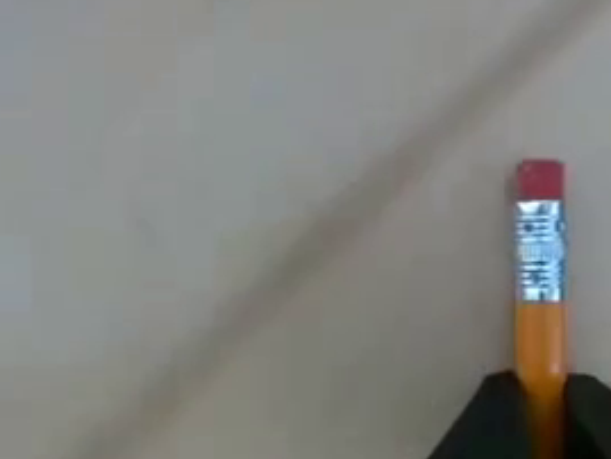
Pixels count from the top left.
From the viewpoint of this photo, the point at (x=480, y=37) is 10.2 centimetres away.
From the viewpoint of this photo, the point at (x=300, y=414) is 10.5 centimetres away.
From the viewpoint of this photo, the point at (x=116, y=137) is 10.9 centimetres away.
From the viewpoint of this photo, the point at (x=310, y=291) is 10.5 centimetres away.
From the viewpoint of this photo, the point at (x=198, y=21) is 10.8 centimetres away.
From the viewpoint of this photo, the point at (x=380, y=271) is 10.3 centimetres away.
